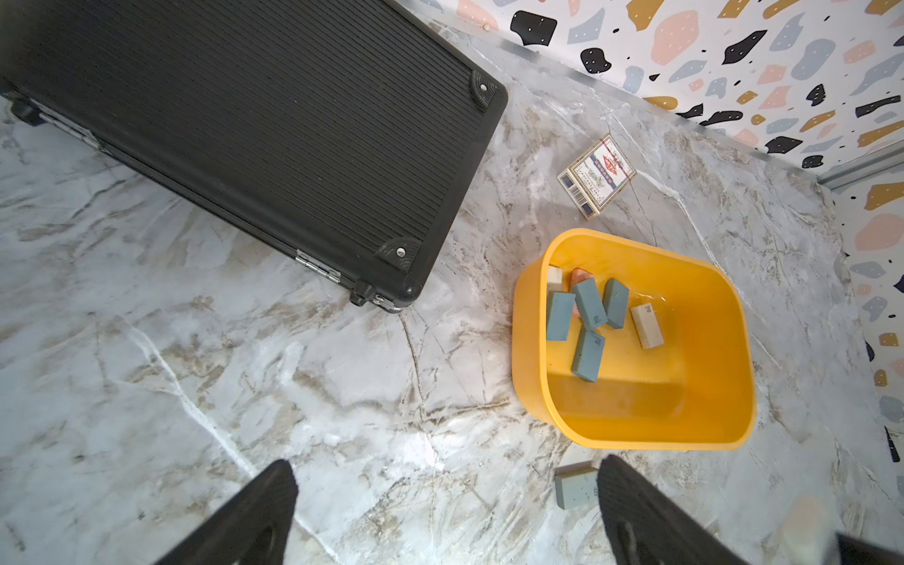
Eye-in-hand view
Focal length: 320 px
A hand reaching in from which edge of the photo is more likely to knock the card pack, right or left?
right
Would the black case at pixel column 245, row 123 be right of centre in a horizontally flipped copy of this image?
yes
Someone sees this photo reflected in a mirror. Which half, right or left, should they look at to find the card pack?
left
